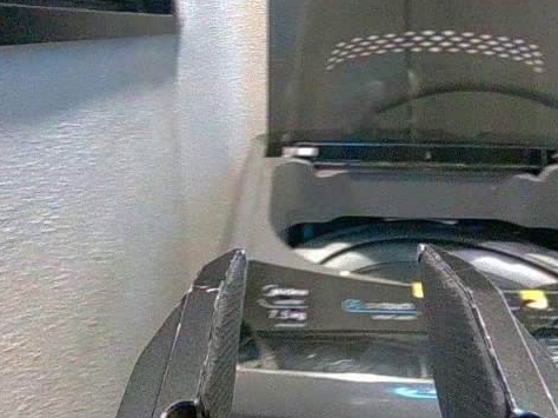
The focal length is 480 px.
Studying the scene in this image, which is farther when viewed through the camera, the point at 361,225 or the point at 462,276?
the point at 361,225

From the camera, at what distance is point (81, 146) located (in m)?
0.413

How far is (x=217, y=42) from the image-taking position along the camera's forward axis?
732 millimetres

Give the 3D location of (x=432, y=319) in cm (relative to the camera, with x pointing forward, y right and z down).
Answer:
(10.0, 3.2, 2.3)

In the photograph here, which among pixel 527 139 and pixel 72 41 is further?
pixel 527 139

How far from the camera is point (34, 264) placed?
33.2 cm

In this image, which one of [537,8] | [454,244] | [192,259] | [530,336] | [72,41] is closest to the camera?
[530,336]

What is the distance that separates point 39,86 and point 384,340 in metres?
0.299

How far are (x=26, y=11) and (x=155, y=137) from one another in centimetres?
33.4

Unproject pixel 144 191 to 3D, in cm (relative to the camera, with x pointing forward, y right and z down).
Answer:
(59.6, -16.9, -2.2)

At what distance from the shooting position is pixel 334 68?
0.603 metres

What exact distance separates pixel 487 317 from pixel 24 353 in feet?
1.069

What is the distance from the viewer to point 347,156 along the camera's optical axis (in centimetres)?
62.4

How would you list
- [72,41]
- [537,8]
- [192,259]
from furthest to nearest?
[192,259]
[537,8]
[72,41]

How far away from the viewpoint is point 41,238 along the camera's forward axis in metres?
0.344

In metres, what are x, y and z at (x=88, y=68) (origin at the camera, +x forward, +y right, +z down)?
(0.430, -0.173, -0.128)

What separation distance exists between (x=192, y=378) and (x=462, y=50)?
0.619m

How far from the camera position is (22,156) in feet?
1.043

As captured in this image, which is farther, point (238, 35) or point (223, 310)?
point (238, 35)

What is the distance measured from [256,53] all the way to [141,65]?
209 millimetres

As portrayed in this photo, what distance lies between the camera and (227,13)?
71.4cm

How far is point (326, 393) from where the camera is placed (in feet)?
0.940

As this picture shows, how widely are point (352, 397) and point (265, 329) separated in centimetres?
7.3
